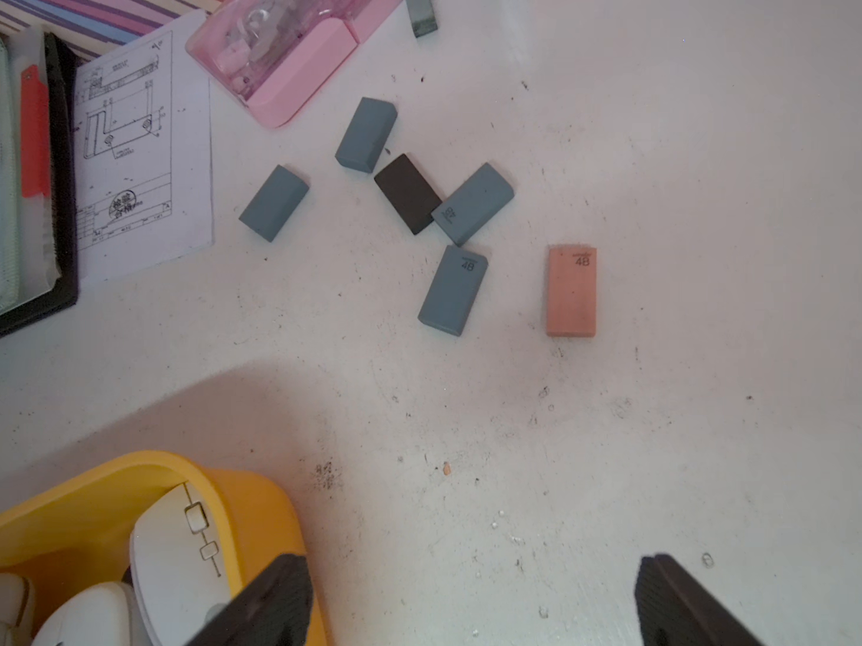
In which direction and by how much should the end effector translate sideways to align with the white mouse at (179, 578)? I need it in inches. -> 5.4 left
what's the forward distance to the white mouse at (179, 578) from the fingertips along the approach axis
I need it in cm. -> 5.2
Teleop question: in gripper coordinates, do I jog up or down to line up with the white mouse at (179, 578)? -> down
